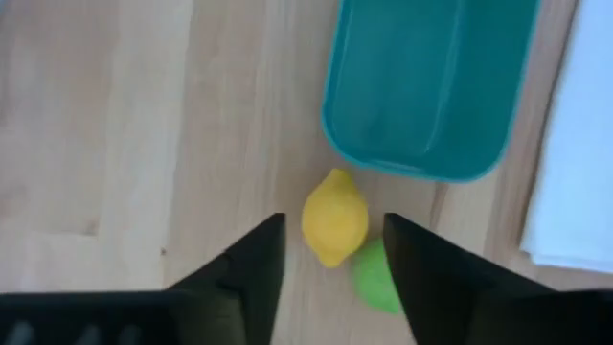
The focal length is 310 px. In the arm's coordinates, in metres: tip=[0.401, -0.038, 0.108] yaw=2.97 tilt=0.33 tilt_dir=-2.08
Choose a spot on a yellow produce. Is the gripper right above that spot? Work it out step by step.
Yellow produce: at (334, 216)
Spot straight below the gripper: (310, 200)
Offset right in the image ≈ 0.015 m
Offset up in the image ≈ -0.009 m
Image right, in the arm's axes = (cos(yaw), sin(yaw)) = (cos(2.97), sin(2.97)) = (-0.985, 0.171)
Image up, in the arm's axes = (-sin(yaw), cos(yaw)) = (-0.171, -0.985)
Move = offset right × image right + offset up × image up = 0.015 × (-0.985, 0.171) + (-0.009) × (-0.171, -0.985) = (-0.013, 0.011) m
New position = tip + move = (0.401, -0.038) + (-0.013, 0.011) = (0.388, -0.027) m
Distance to move = √((-0.013)² + 0.011²) = 0.017 m
Lined up (within 0.02 m)? 0.017 < 0.02, so yes
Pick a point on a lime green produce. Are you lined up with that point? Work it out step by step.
Lime green produce: at (376, 278)
Spot straight below the gripper: (310, 200)
Offset right in the image ≈ 0.042 m
Offset up in the image ≈ -0.051 m
Image right, in the arm's axes = (cos(yaw), sin(yaw)) = (cos(2.97), sin(2.97)) = (-0.985, 0.171)
Image up, in the arm's axes = (-sin(yaw), cos(yaw)) = (-0.171, -0.985)
Move = offset right × image right + offset up × image up = 0.042 × (-0.985, 0.171) + (-0.051) × (-0.171, -0.985) = (-0.033, 0.057) m
New position = tip + move = (0.401, -0.038) + (-0.033, 0.057) = (0.368, 0.019) m
Distance to move = √((-0.033)² + 0.057²) = 0.066 m
Lined up (within 0.02 m)? 0.066 ≥ 0.02, so no
